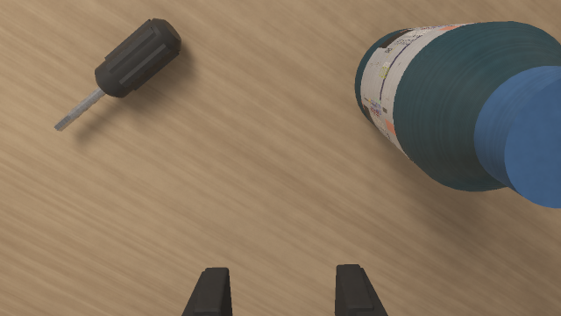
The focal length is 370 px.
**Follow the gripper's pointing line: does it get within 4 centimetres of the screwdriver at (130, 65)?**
No

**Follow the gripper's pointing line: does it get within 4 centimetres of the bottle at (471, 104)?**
No

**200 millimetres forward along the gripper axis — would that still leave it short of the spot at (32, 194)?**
No

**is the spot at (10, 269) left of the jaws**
Yes

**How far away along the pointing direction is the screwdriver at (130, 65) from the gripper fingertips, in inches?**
3.3 inches

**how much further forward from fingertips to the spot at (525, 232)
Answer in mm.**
97 millimetres

